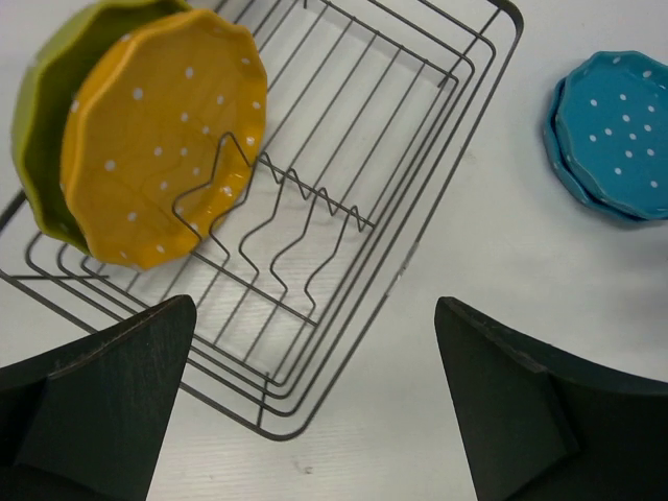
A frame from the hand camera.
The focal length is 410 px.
**Nudging the yellow plate near (158, 136) so it sits further from the image's vertical centre line means moving it which way, right or left?**
left

**A puck slides from the yellow-green plate near (36, 115) horizontally toward the right border of the image. Will it go over the image's central vertical line?**
yes

